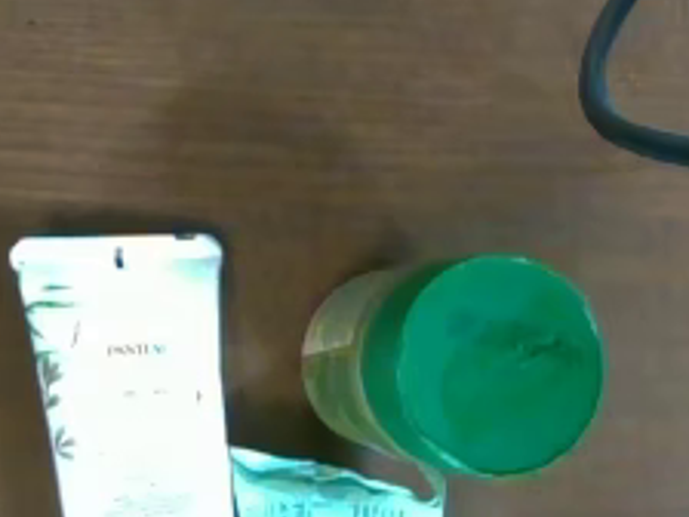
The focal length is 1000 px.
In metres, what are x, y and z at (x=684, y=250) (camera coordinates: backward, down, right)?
(-0.436, -0.002, 0.129)

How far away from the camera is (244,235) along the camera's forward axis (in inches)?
14.60

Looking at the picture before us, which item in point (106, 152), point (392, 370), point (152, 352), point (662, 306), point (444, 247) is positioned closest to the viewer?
point (392, 370)

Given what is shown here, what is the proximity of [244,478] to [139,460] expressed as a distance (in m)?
0.043

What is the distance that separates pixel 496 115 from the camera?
412 millimetres

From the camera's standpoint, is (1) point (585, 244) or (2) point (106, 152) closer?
(2) point (106, 152)

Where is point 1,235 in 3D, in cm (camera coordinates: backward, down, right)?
(-33.8, -0.9, -12.0)

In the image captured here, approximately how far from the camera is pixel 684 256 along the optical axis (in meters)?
0.436

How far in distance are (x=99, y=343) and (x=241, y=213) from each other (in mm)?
79

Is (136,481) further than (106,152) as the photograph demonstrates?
No

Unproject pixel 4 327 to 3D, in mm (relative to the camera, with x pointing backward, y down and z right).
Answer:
(-335, 24, -118)

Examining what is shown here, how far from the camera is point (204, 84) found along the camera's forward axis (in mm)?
371

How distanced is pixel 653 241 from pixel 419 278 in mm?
156

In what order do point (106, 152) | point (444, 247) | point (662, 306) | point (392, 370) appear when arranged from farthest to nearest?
point (662, 306), point (444, 247), point (106, 152), point (392, 370)

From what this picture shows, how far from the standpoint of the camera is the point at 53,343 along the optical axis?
31.4 cm

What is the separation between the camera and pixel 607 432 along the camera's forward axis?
417 millimetres

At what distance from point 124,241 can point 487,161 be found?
14.8 centimetres

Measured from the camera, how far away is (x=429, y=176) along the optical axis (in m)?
0.400

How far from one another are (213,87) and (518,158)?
0.401 feet

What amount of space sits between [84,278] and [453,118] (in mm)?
159

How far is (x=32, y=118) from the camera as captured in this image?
34.6 centimetres

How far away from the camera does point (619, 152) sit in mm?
430
